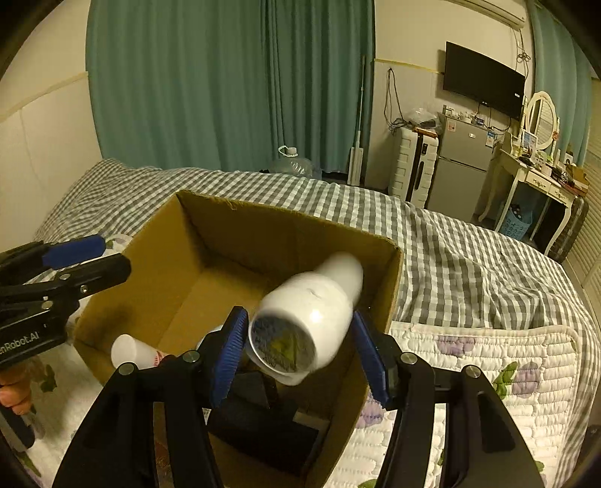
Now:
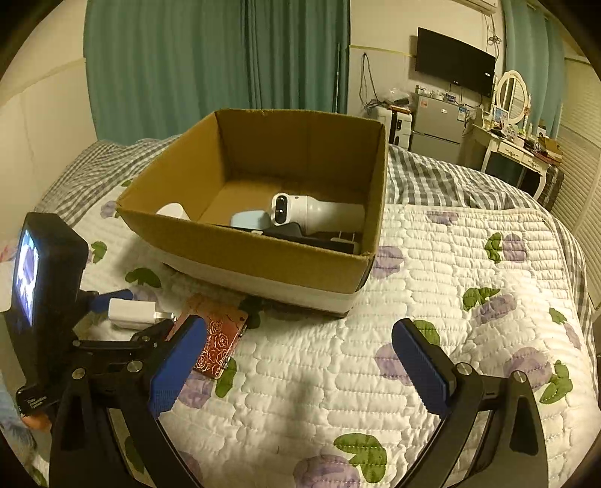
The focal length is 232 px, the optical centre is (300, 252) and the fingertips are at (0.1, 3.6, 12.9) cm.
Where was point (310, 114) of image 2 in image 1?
[294, 217]
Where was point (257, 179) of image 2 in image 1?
[238, 273]
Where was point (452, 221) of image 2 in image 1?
[466, 351]
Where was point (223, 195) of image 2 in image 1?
[197, 292]
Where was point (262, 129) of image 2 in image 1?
[236, 220]
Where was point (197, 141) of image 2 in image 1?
[162, 230]
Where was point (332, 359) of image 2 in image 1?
out of view
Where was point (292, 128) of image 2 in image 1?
[272, 225]
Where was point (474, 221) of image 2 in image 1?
[492, 349]
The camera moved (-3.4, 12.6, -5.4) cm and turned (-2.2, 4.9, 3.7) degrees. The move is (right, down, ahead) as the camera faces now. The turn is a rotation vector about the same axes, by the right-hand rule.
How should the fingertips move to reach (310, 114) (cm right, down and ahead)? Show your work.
In image 1: (294, 217)
Lens distortion: too large to triangulate
Depth by eye ≈ 23.6 cm
Right of the camera ≈ 1.2 cm
Down from the camera ≈ -16.0 cm
Offset = (right, down, depth) - fingertips = (1.2, -16.0, 23.6) - (0.1, 3.6, 12.9) = (1.1, -19.6, 10.7) cm
Between the fingers? no
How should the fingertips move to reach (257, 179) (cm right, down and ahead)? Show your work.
In image 1: (238, 273)
Lens distortion: small
Without the rotation = (238, 273) rotated by (2.2, -4.9, -3.7) degrees = (218, 269)
Shift in y = 269 - 179 = 90 px
Pixels from centre = 269 - 252 = 17 px
Depth = (focal length · move down - pixels from centre · move ahead) / shift = (232 · 12.6 - 17 · (-5.4)) / 90 = (2923.2 - (-91.8)) / 90 = 3015 / 90 = 33.5 cm
Right of the camera ≈ -6.5 cm
Down from the camera ≈ -11.0 cm
Offset = (right, down, depth) - fingertips = (-6.5, -11.0, 33.5) - (0.1, 3.6, 12.9) = (-6.6, -14.6, 20.6) cm
Between the fingers? no
